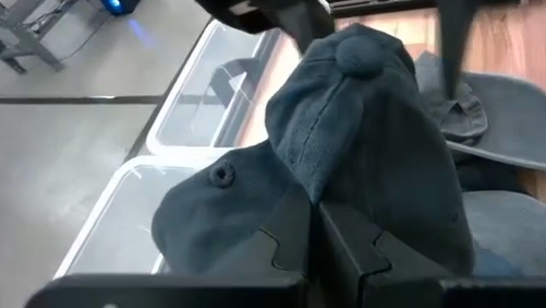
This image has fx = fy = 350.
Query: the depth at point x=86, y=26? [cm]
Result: 344.3 cm
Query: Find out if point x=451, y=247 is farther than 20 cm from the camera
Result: No
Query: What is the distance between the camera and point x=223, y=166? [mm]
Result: 120 mm
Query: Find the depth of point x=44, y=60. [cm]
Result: 308.6 cm
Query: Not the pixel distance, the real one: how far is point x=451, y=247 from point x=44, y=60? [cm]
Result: 370.8 cm
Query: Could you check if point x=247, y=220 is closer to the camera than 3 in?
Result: No
